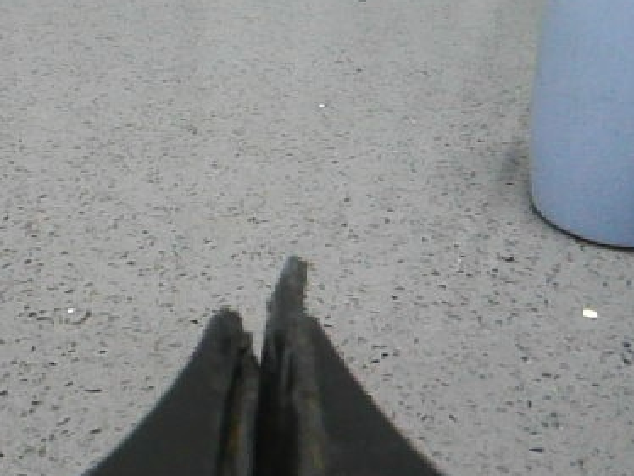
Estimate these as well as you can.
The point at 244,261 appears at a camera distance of 27.7 centimeters.
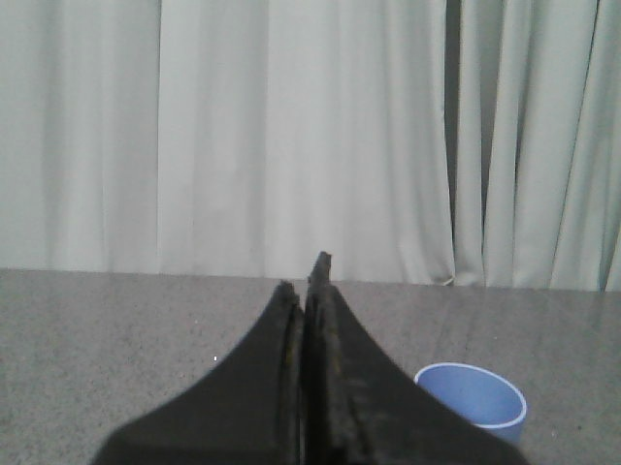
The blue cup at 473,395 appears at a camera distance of 38.8 centimeters.
